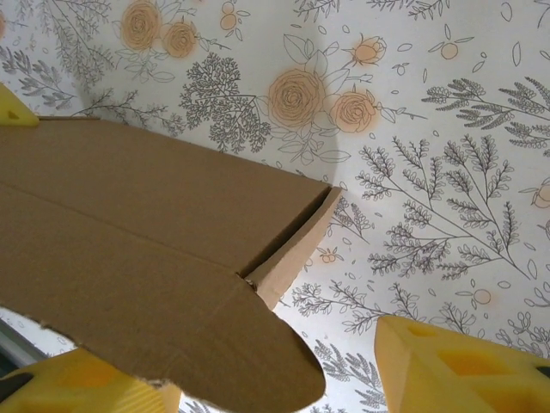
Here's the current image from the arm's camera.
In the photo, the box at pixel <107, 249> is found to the left of the gripper.
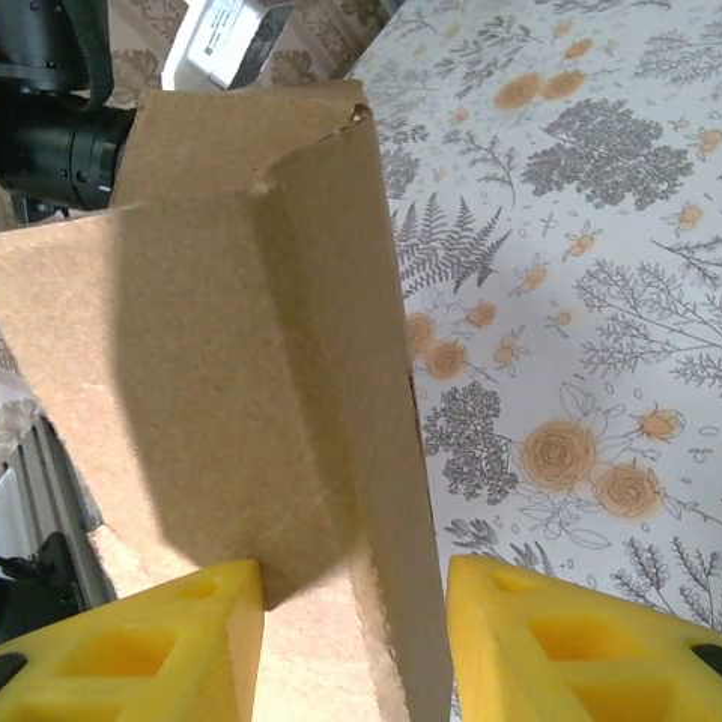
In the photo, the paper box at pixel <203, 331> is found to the left of the gripper.
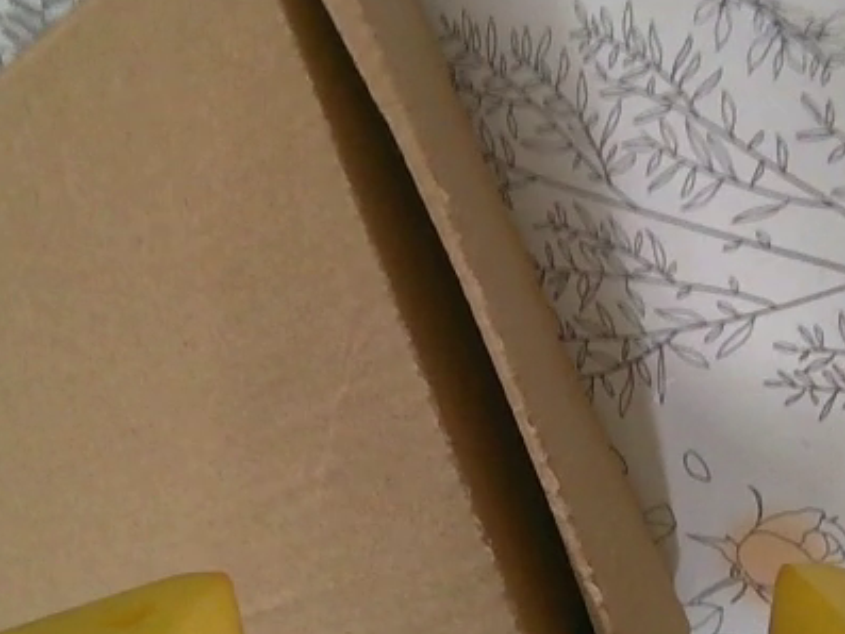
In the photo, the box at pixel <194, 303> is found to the left of the gripper.
